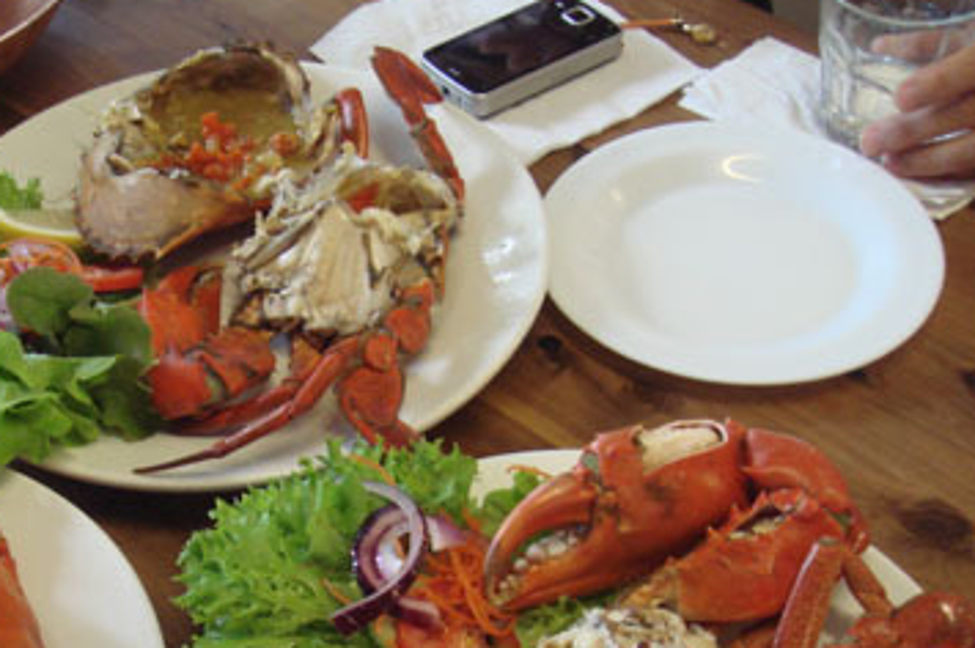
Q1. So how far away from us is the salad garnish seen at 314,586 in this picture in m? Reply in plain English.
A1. That's 0.777m.

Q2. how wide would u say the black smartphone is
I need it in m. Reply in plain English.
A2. Maybe 0.042m.

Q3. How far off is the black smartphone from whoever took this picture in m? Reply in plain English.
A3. About 1.022m from the camera.

